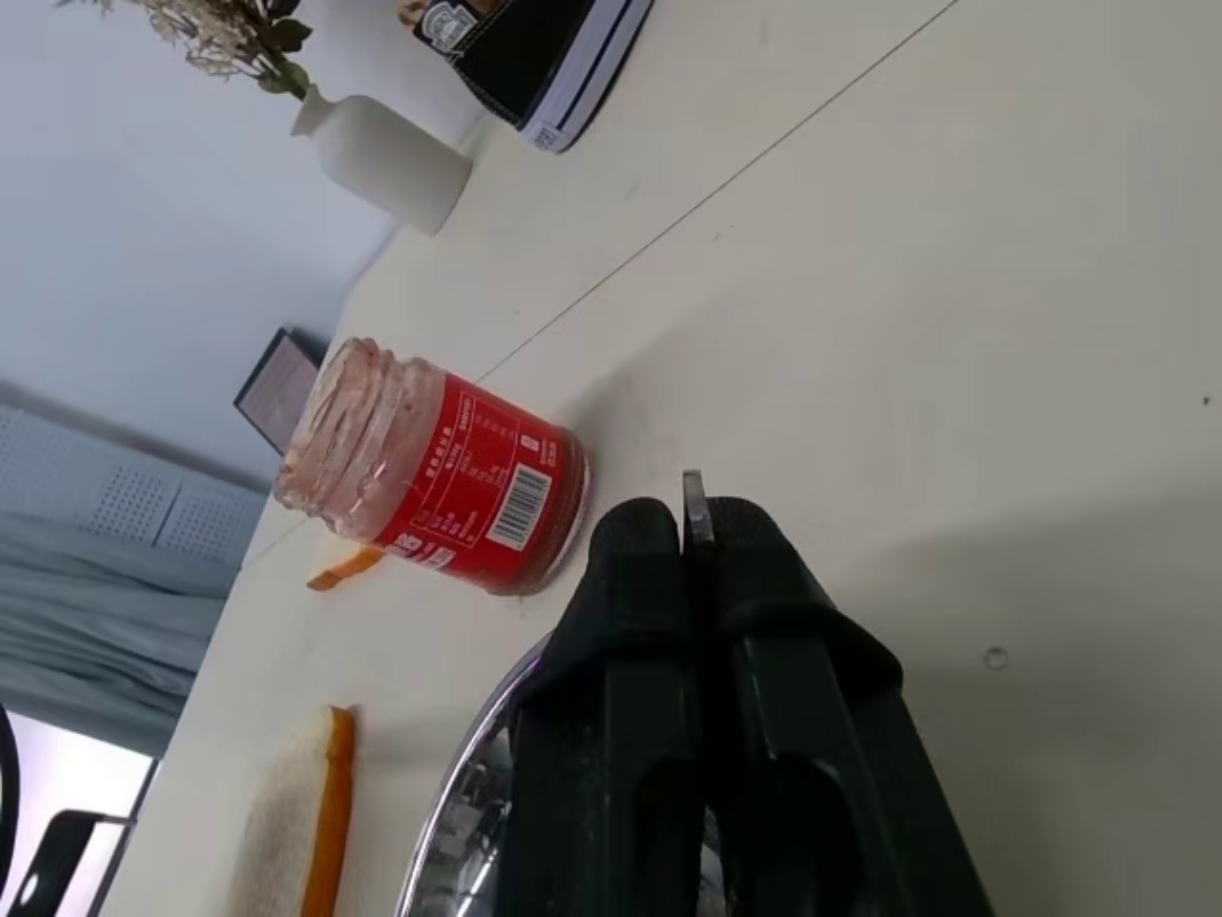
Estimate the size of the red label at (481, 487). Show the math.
True size ≈ 5.4 cm
Endpoints: (445, 571), (516, 407)
Apparent size = √((516 − 445)² + (571 − 407)²) = 179 px
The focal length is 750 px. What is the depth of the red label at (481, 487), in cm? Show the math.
Distance from the camera = focal length × true size ÷ apparent size = 750 × 5.4 ÷ 179 = 22.6 cm
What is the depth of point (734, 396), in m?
0.194
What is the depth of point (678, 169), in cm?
28.1
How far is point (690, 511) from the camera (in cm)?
8.8
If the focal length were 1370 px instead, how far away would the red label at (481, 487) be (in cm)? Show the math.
Distance from the camera = focal length × true size ÷ apparent size = 1370 × 5.4 ÷ 179 = 41.3 cm
